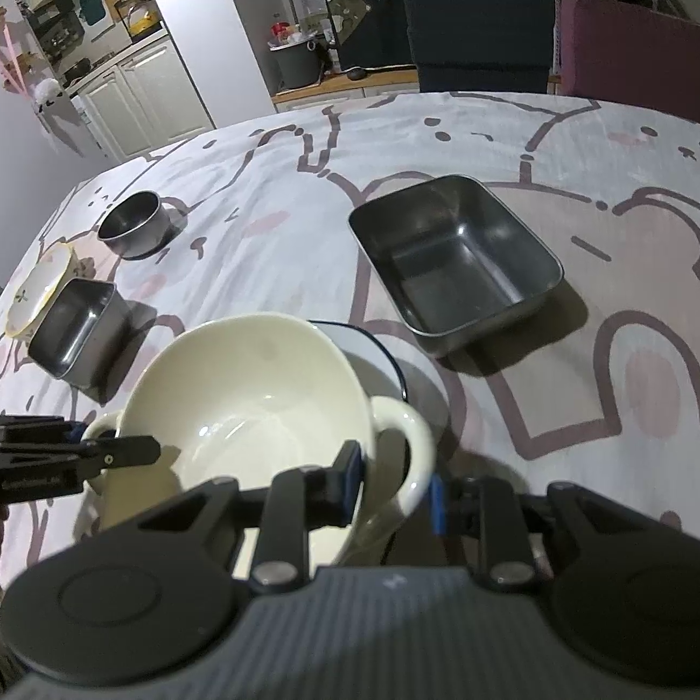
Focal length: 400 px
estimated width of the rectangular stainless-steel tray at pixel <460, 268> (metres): 0.107
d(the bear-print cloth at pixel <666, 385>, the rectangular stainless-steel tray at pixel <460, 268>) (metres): 0.172
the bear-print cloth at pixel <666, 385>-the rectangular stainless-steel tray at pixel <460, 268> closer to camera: bear-print cloth
